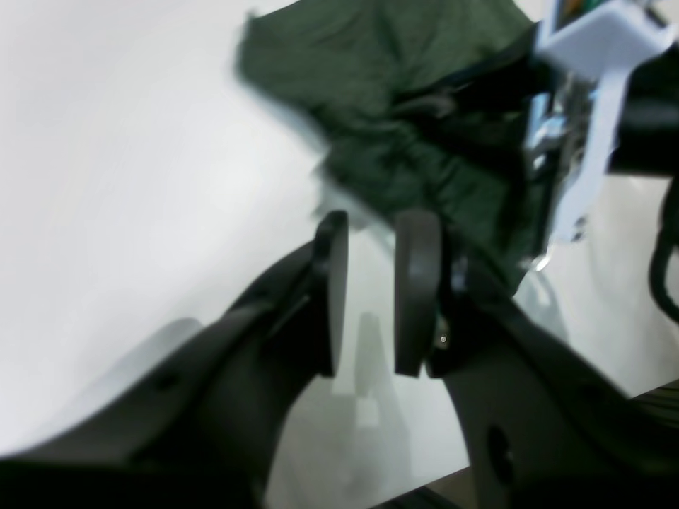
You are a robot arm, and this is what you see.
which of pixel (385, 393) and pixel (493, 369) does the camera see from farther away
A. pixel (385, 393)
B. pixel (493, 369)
A.

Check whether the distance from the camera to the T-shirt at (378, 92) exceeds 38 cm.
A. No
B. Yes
A.

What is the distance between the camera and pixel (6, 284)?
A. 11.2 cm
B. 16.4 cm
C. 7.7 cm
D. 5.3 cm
B.

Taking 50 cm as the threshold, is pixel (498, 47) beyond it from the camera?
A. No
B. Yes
A.

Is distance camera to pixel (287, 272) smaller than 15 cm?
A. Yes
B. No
A.

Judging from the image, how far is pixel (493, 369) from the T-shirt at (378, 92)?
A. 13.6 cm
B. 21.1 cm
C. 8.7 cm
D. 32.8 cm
B.

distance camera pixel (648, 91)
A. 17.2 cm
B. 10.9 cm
A.

